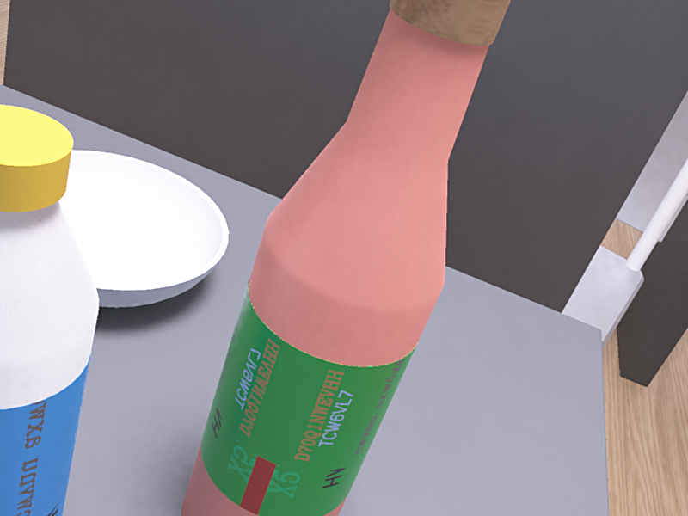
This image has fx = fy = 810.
the surface at (163, 66) depth (from camera):
71 cm
d(the surface at (580, 496), the surface at (678, 205)):
112 cm
the surface at (641, 426) distance from viewpoint:
188 cm
distance between the surface at (163, 66) and the surface at (271, 333):
52 cm
distance from the surface at (641, 426) to the surface at (423, 201):
183 cm
the surface at (231, 409) distance to camera:
27 cm
